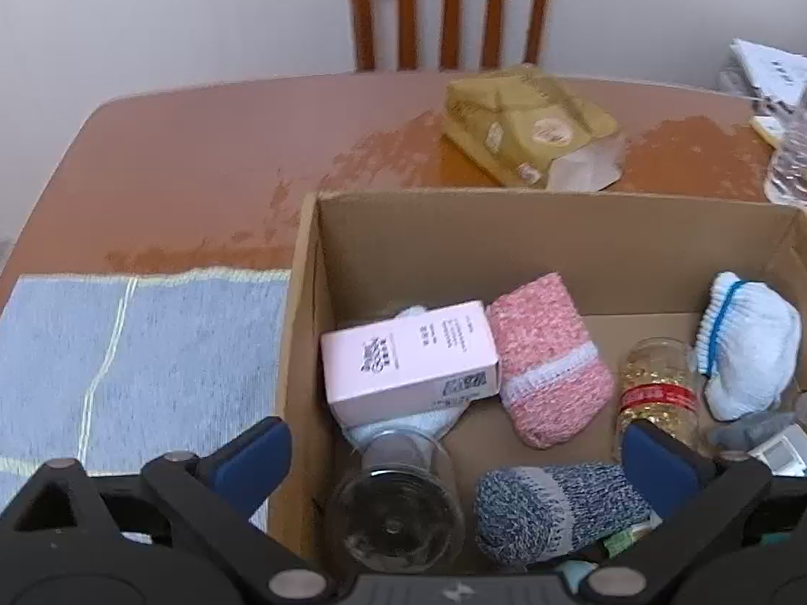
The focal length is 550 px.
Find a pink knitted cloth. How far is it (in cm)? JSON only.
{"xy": [555, 376], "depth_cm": 28.2}
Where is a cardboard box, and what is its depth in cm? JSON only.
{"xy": [639, 261], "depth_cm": 31.2}
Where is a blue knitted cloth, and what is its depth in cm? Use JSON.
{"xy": [534, 514], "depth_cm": 21.7}
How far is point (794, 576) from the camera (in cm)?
5.4
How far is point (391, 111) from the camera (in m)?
0.495
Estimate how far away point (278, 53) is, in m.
0.993
